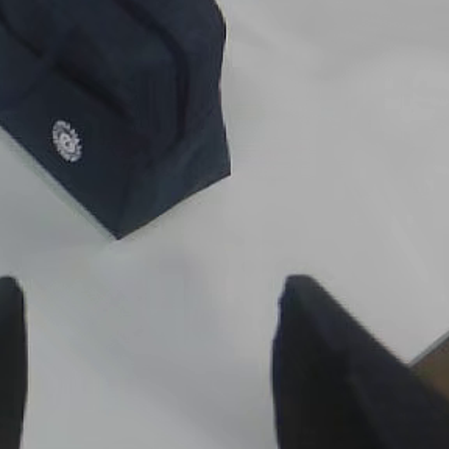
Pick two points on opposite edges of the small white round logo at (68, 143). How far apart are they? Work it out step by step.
True size ≈ 3.3 cm
Endpoints: (57, 122), (77, 161)
Apparent size = √((77 - 57)² + (161 - 122)²) = 44 px
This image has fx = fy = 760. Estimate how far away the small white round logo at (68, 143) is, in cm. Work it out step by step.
Distance from the camera = focal length × true size / apparent size = 760 × 3.3 / 44 = 57.0 cm
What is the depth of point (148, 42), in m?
0.493
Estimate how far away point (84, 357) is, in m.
0.540
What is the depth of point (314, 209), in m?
0.612
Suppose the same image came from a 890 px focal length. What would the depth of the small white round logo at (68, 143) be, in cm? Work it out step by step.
Distance from the camera = focal length × true size / apparent size = 890 × 3.3 / 44 = 66.8 cm
